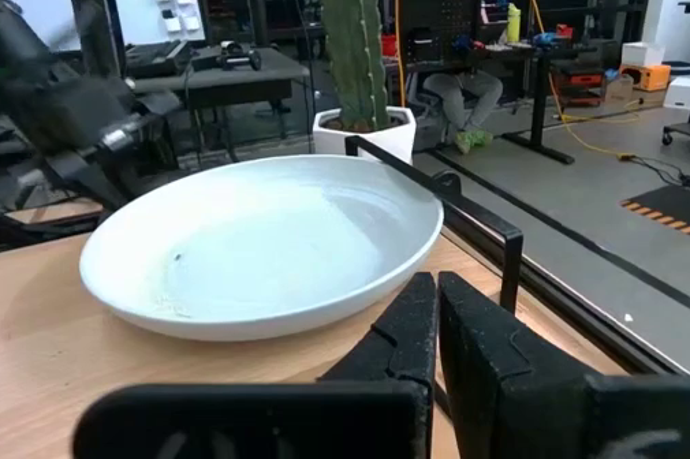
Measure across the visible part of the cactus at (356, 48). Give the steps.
Physical size ~ 6.1 cm
Edges: (330, 51), (380, 46)
Apparent size = sqrt((380 - 330)**2 + (51 - 46)**2) = 50 px
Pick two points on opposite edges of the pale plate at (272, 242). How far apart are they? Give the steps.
Physical size ~ 17.5 cm
Edges: (83, 281), (442, 216)
Apparent size = sqrt((442 - 83)**2 + (281 - 216)**2) = 365 px
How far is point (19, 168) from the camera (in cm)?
34.5
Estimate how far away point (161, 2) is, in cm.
253.9
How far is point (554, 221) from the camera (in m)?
2.29
